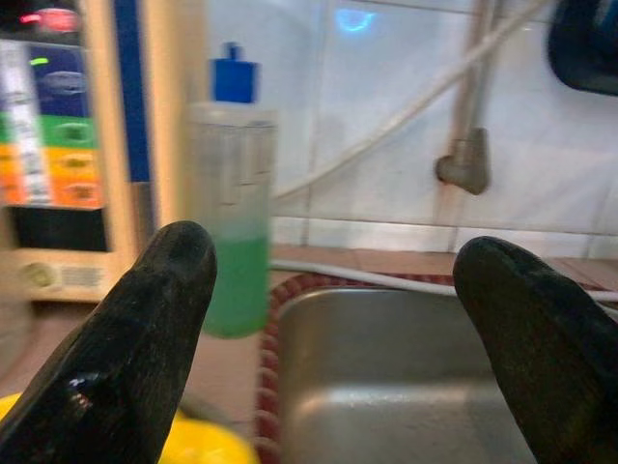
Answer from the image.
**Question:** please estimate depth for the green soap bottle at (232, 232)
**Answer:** Somewhere near 268 mm.

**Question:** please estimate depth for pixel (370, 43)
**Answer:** Somewhere near 412 mm.

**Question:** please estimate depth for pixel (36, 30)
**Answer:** Somewhere near 220 mm.

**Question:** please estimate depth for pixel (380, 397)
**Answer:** Somewhere near 444 mm.

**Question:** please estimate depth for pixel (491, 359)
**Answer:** Somewhere near 89 mm.

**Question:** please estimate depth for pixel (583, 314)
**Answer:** Somewhere near 67 mm.

